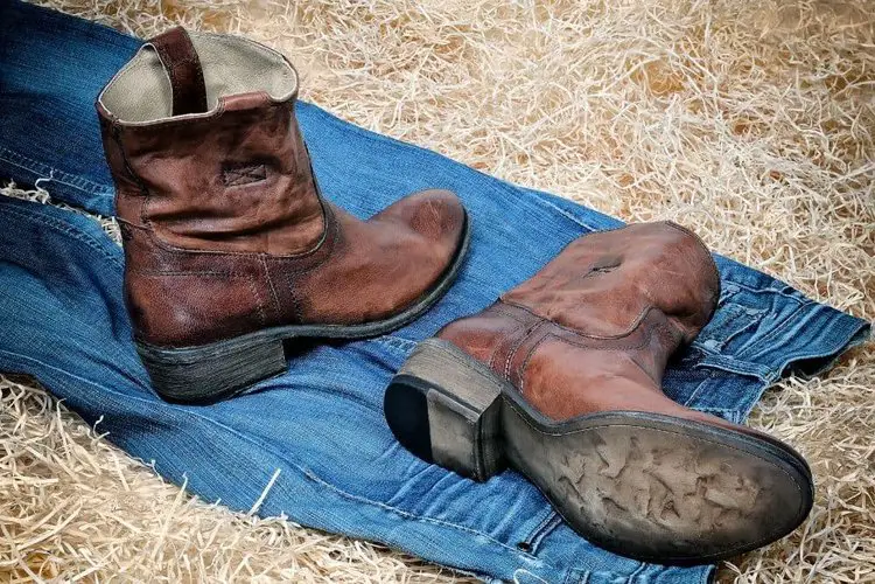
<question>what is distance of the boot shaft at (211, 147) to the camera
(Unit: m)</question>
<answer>1.070</answer>
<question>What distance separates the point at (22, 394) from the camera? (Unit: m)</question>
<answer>1.122</answer>
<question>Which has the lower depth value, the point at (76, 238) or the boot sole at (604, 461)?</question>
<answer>boot sole at (604, 461)</answer>
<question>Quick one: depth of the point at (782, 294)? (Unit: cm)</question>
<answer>126.7</answer>
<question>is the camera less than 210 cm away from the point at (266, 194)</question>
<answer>Yes.</answer>
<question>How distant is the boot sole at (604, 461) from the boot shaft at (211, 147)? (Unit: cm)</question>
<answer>34.0</answer>
